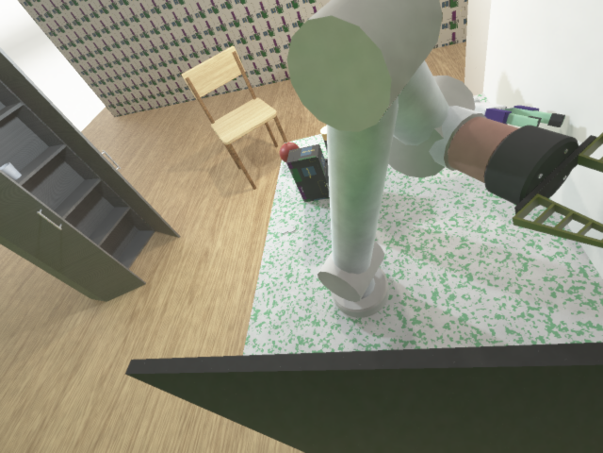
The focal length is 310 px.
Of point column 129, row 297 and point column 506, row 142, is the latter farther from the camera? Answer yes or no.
No
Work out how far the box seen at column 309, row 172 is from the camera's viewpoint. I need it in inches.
35.4in.
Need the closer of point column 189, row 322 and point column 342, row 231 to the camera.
point column 342, row 231
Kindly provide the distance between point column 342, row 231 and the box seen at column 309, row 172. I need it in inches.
Just about 17.7in.
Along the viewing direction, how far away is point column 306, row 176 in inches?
About 36.0in from the camera.
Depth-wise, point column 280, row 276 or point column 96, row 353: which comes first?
Point column 280, row 276, I think.
